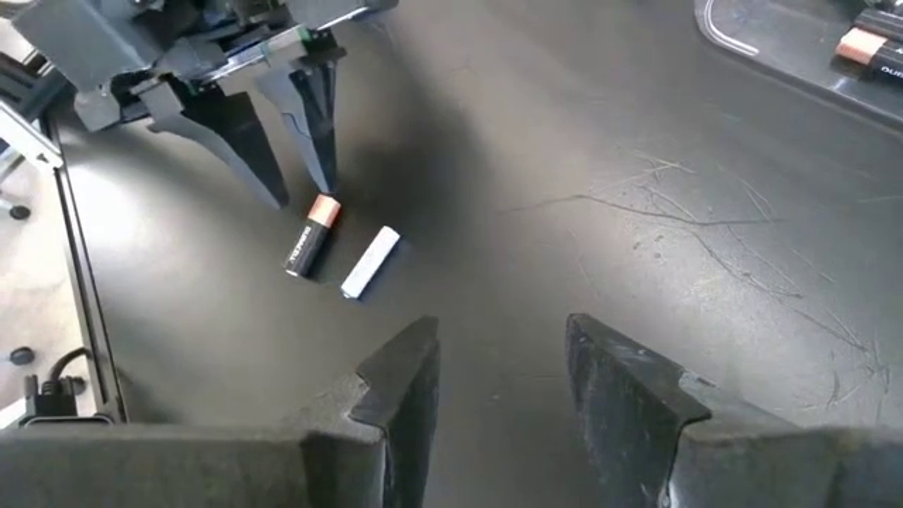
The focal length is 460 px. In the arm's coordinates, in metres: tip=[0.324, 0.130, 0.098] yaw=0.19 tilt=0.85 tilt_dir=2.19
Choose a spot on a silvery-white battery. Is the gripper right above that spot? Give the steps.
Silvery-white battery: at (374, 256)
Going straight down, the gripper lands at: (578, 382)
Offset right in the image ~ -0.100 m
Offset up in the image ~ 0.070 m
Image right, in the arm's axes = (cos(yaw), sin(yaw)) = (cos(0.19), sin(0.19)) = (0.982, 0.189)
Image up, in the arm's axes = (-sin(yaw), cos(yaw)) = (-0.189, 0.982)
Move = offset right * image right + offset up * image up = -0.100 * (0.982, 0.189) + 0.070 * (-0.189, 0.982) = (-0.111, 0.050) m
New position = tip + move = (0.324, 0.130) + (-0.111, 0.050) = (0.213, 0.180) m
Length of the move = sqrt((-0.111)**2 + 0.050**2) = 0.122 m
Lined up (within 0.02 m)? 0.122 >= 0.02, so no
